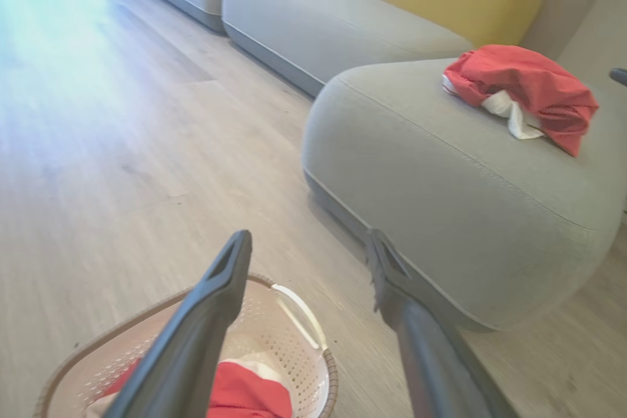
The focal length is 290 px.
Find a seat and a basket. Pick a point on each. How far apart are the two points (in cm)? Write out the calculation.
Seat: at (459, 176), depth ≈ 44.0 cm
Basket: at (289, 347), depth ≈ 44.5 cm
Difference in the image plane ≈ 37.4 cm
Depth difference = 44.5 - 44.0 = 0.5 cm
Distance = √(difference in the image plane² + depth difference²) = √(37.4² + 0.5²) = 37.4 cm
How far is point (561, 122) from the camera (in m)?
0.435
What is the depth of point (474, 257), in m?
0.450
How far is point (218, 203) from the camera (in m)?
0.736
